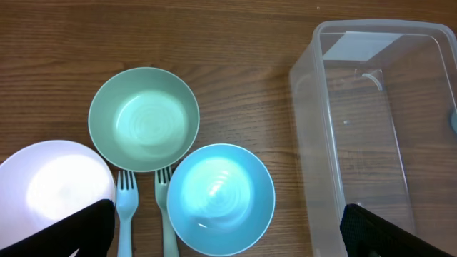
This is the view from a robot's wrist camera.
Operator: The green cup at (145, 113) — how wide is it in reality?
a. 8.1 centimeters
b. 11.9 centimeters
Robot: b
